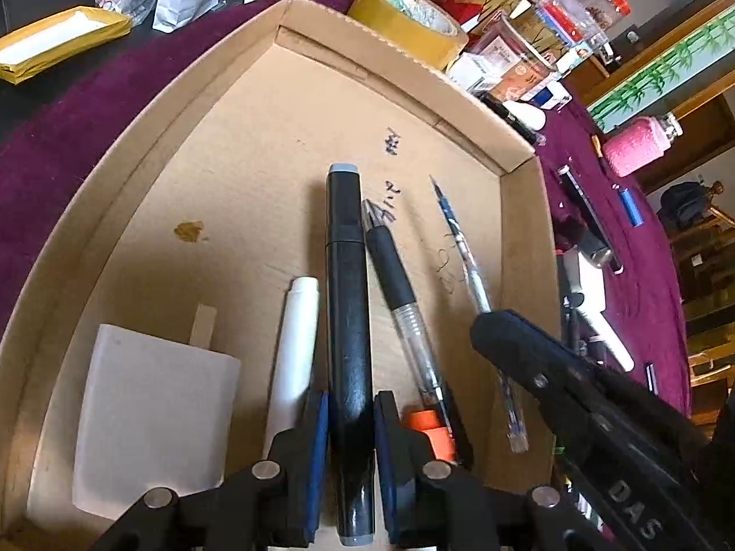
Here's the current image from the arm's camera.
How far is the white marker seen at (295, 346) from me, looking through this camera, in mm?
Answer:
approx. 125 millimetres
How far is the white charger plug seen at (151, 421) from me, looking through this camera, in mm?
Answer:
approx. 83 millimetres
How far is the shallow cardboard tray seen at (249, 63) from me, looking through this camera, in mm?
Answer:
approx. 166 millimetres
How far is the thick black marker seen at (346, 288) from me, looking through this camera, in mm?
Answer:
approx. 125 millimetres
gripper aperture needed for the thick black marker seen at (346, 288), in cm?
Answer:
approx. 1.5 centimetres
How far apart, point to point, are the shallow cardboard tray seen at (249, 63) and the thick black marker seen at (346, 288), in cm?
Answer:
approx. 15.3 centimetres
